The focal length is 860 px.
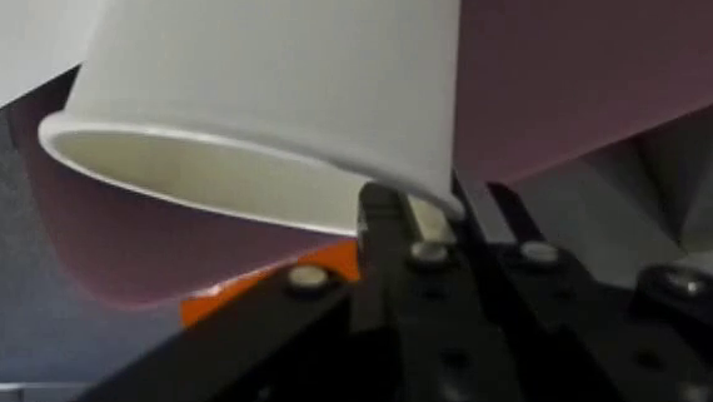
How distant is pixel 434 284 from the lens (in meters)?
0.118

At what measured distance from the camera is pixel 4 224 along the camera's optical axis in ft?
8.012

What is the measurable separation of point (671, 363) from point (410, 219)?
4.9 cm

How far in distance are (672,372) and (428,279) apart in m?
0.032

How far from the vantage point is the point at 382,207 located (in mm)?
145

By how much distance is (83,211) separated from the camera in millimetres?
445

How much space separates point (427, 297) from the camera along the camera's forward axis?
0.116 meters

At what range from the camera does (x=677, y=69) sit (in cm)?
37.0

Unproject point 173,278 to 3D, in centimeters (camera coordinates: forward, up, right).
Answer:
(45.8, -4.1, -9.9)

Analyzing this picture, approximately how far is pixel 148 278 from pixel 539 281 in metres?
0.360

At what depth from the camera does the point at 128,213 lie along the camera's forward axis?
1.453ft

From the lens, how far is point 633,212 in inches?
43.40

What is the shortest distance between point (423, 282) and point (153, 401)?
4.0cm

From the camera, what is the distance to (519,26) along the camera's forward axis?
1.244ft

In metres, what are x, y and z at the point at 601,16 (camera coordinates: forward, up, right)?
(0.366, 0.078, 0.102)

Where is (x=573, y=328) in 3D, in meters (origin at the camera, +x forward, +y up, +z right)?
(0.109, -0.015, 0.026)
